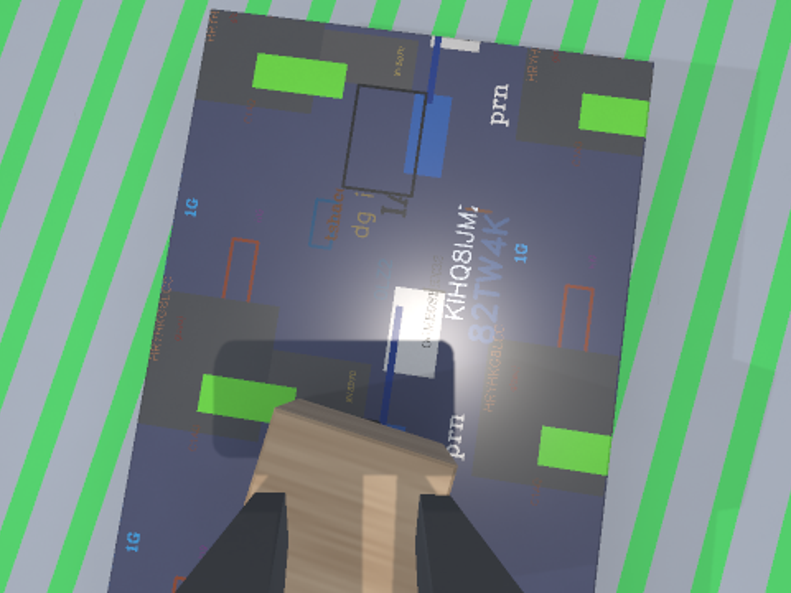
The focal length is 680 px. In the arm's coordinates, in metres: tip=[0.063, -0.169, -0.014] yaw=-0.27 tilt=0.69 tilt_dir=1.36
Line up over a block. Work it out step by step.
Block: pixel (348, 498)
Going straight down, the gripper lands at: (362, 476)
Error right in the picture ≈ -0.003 m
Error up in the picture ≈ -0.005 m
Picture right, in the arm's axes = (cos(yaw), sin(yaw)) = (cos(-0.27), sin(-0.27)) = (0.964, -0.267)
Picture up, in the arm's axes = (-sin(yaw), cos(yaw)) = (0.267, 0.964)
Move = error right × picture right + error up × picture up = -0.003 × (0.964, -0.267) + (-0.005) × (0.267, 0.964) = (-0.004, -0.004) m
New position = tip + move = (0.063, -0.169) + (-0.004, -0.004) = (0.059, -0.173) m
Length of the move = √((-0.004)² + (-0.004)²) = 0.006 m
Lined up before the move (within 0.02 m)? 0.006 < 0.02, so yes
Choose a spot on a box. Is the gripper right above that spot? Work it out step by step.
Box: pixel (394, 280)
Going straight down, the gripper lands at: (362, 476)
Error right in the picture ≈ 0.008 m
Error up in the picture ≈ 0.050 m
Picture right, in the arm's axes = (cos(yaw), sin(yaw)) = (cos(-0.27), sin(-0.27)) = (0.964, -0.267)
Picture up, in the arm's axes = (-sin(yaw), cos(yaw)) = (0.267, 0.964)
Move = error right × picture right + error up × picture up = 0.008 × (0.964, -0.267) + 0.050 × (0.267, 0.964) = (0.021, 0.046) m
New position = tip + move = (0.063, -0.169) + (0.021, 0.046) = (0.084, -0.123) m
Length of the move = √(0.021² + 0.046²) = 0.051 m
Lined up (within 0.02 m)? 0.051 ≥ 0.02, so no
